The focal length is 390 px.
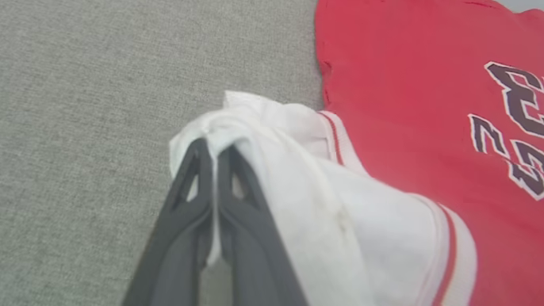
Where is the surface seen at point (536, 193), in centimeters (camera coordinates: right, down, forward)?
(14.4, 2.2, 22.7)

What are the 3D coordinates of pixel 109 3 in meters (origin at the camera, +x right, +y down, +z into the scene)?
(-0.110, -0.101, 0.245)

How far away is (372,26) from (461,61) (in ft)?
0.247

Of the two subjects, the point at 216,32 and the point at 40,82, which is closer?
the point at 40,82

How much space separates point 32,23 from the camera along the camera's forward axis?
21.3 centimetres

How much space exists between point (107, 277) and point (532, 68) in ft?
1.163

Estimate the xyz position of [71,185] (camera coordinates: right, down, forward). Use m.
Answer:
(-0.087, 0.015, 0.162)

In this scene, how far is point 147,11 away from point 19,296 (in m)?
0.187

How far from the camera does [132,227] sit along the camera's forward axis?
0.527ft

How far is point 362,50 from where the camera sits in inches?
10.70

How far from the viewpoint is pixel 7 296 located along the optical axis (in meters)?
0.135

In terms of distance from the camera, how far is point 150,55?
22.1 cm

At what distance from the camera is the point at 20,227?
148 millimetres

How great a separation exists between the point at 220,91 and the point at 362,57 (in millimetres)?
108

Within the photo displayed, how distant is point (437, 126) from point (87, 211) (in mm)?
200

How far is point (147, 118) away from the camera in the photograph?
0.632 ft

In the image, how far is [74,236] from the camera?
0.499ft

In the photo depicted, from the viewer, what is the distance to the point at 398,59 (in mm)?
283

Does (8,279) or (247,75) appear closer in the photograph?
(8,279)

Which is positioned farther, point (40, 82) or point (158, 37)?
point (158, 37)

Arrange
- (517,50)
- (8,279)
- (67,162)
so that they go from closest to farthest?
(8,279), (67,162), (517,50)

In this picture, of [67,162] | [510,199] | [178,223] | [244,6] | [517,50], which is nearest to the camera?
[178,223]

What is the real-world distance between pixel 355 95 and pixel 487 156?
0.080 meters
